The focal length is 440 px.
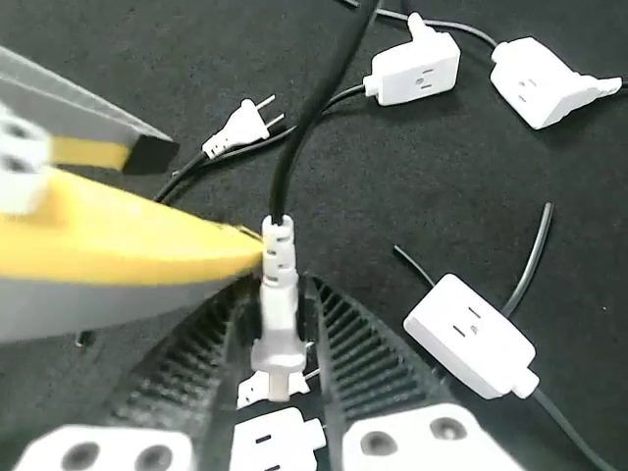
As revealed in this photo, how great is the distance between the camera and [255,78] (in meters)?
0.30

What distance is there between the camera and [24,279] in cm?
6.8

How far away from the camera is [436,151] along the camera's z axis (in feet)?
0.87

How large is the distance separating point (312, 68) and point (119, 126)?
0.20 meters

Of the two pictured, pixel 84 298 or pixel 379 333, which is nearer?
pixel 84 298

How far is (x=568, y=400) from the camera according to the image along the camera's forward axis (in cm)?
19.9

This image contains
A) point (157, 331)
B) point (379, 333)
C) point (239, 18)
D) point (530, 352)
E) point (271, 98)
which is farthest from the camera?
point (239, 18)

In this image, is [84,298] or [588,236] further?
[588,236]

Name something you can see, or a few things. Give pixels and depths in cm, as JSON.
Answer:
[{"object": "black desk", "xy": [117, 58], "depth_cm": 31.9}, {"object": "outlet socket", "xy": [269, 442], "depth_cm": 18.6}]

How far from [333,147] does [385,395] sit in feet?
0.66

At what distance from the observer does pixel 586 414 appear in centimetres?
19.6

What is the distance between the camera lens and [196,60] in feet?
1.03

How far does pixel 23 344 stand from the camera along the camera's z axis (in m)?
0.23

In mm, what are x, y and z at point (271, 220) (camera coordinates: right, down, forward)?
(-9, -2, 110)

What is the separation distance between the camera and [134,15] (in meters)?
0.34

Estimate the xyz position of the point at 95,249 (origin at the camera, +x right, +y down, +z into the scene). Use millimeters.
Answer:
(-36, 4, 76)

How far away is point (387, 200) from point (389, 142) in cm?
4.1

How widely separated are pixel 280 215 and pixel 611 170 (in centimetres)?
22.8
